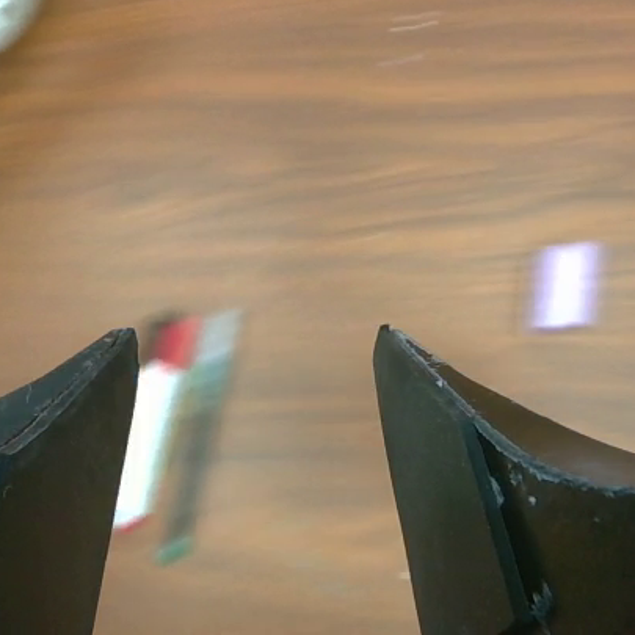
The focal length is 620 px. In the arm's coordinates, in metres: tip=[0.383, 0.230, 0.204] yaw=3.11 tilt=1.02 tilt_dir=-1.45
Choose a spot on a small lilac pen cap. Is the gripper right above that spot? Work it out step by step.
Small lilac pen cap: at (568, 267)
Spot straight below the gripper: (343, 344)
Gap right in the picture ≈ 0.113 m
Gap up in the picture ≈ 0.038 m
Picture right, in the arm's axes = (cos(yaw), sin(yaw)) = (cos(3.11), sin(3.11)) = (-1.000, 0.032)
Picture up, in the arm's axes = (-sin(yaw), cos(yaw)) = (-0.032, -1.000)
Move = gap right × picture right + gap up × picture up = 0.113 × (-1.000, 0.032) + 0.038 × (-0.032, -1.000) = (-0.114, -0.034) m
Goal = tip + move = (0.383, 0.230) + (-0.114, -0.034) = (0.269, 0.196) m
Distance to move = √((-0.114)² + (-0.034)²) = 0.119 m
Lined up (within 0.02 m)? 0.119 ≥ 0.02, so no
